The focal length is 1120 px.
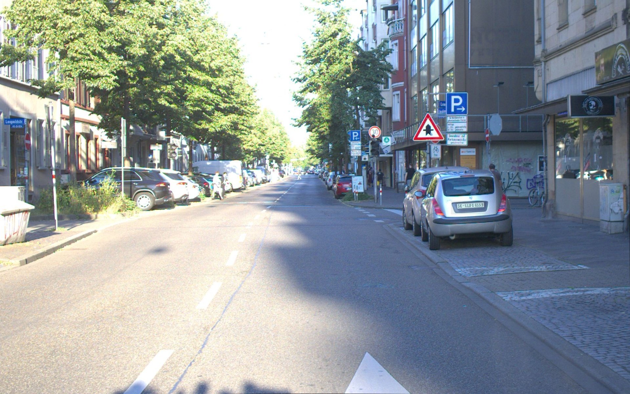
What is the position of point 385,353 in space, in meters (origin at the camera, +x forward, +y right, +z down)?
(9.75, 0.63, 1.38)

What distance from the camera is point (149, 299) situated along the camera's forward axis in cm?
1375

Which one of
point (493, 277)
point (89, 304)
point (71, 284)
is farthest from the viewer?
point (493, 277)

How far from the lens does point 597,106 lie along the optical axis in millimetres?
23840

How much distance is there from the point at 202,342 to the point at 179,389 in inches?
89.1

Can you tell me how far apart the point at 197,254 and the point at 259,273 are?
3.79 metres

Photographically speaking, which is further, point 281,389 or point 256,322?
point 256,322

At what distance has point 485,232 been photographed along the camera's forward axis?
2169cm

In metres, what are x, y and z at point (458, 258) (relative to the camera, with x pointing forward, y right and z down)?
(20.28, 2.62, 1.17)

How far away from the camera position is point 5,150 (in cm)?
4670

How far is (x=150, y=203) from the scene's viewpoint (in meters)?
46.2

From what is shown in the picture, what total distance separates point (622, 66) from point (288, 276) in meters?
8.33

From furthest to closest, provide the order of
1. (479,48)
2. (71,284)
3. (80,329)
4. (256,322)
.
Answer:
(479,48), (71,284), (256,322), (80,329)

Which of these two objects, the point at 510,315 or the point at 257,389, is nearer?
the point at 257,389

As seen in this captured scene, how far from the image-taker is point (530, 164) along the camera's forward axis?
5192 centimetres

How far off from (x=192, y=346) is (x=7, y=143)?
39.6 m

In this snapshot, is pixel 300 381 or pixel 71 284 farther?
pixel 71 284

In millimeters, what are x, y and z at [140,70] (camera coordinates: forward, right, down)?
(48056, -7366, -5203)

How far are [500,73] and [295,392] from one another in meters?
45.1

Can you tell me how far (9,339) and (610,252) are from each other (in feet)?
40.0

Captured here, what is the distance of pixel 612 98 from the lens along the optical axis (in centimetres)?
2381

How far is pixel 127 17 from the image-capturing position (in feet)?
135

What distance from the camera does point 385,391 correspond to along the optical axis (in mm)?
8105
